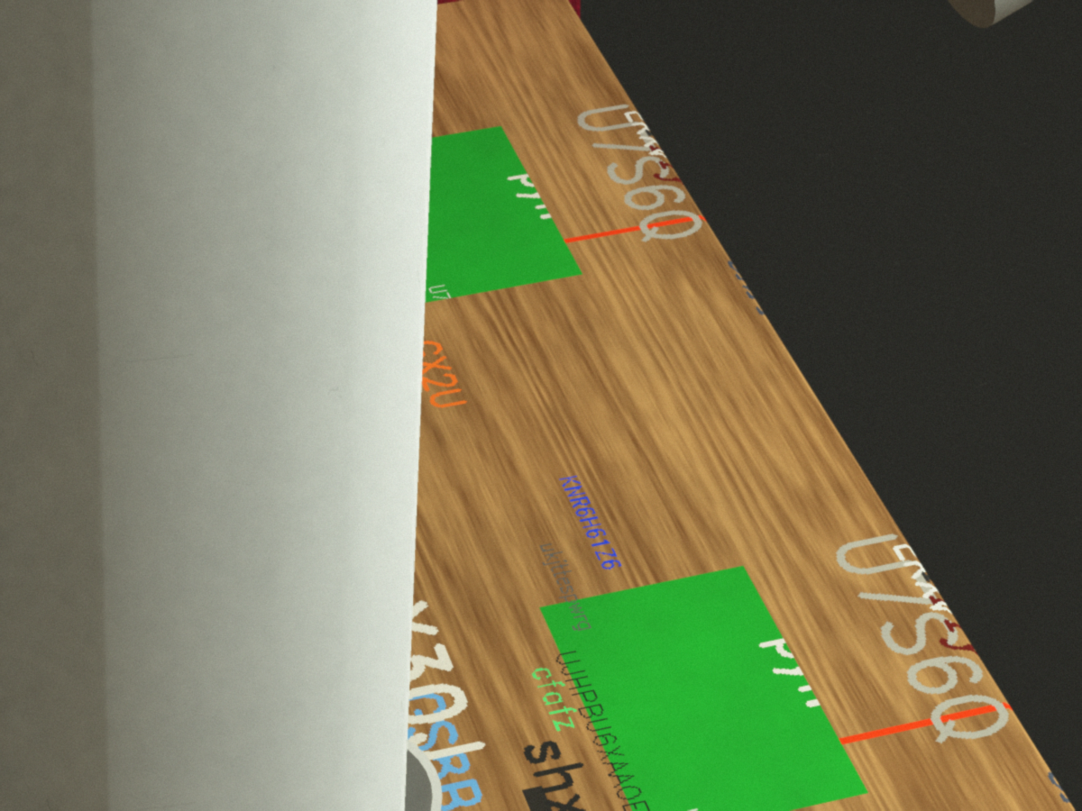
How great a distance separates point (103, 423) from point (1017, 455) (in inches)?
93.38

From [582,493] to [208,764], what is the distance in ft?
2.446

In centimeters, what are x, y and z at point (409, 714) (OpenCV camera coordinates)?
(-4.7, 11.0, 107.4)

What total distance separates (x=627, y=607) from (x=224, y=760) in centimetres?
69.2

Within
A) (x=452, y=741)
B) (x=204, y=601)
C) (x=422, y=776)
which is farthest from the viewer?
(x=452, y=741)

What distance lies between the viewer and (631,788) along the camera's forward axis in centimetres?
104.2

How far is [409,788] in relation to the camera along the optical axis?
94.2 cm

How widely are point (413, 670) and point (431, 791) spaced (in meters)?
0.172

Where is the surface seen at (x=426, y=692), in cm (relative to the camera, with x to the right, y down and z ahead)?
(-4.1, 10.3, 108.3)

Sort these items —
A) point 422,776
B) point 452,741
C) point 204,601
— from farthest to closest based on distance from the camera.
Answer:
point 452,741
point 422,776
point 204,601

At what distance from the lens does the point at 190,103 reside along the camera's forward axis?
1.244 feet

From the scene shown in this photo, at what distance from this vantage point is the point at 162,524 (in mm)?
410

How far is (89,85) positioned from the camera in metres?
0.375

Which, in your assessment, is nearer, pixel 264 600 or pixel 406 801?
pixel 264 600

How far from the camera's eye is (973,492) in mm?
2679

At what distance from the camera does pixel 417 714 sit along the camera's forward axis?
1.074 metres

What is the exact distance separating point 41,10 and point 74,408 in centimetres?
5.6

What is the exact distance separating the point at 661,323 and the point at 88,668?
856 mm

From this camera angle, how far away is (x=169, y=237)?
1.273 ft

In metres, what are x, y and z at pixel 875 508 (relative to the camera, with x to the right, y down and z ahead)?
(0.129, 0.040, 1.163)

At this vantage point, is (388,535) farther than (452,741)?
No

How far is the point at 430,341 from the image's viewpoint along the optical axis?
1258 mm

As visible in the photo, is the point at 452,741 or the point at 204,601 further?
the point at 452,741
